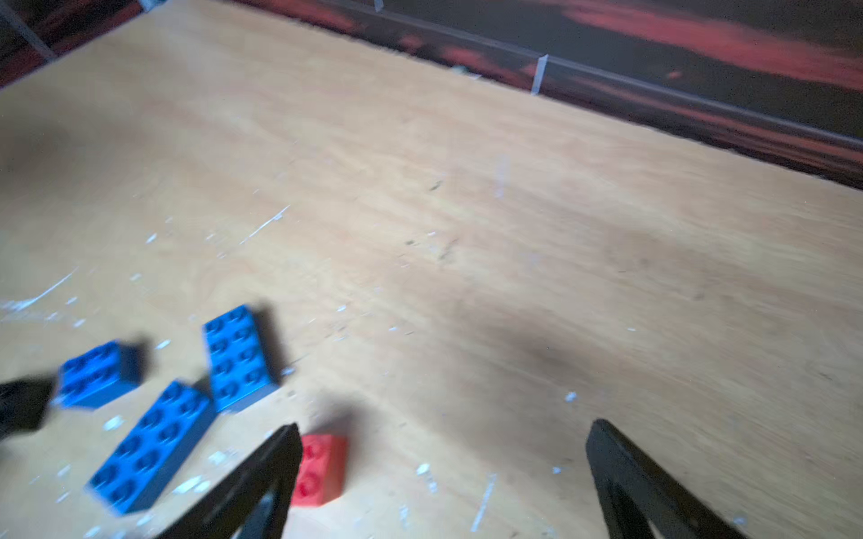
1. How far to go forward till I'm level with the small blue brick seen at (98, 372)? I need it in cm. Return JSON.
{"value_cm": 8.8}
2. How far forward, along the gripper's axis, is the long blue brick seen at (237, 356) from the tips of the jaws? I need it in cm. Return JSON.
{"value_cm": 9.4}
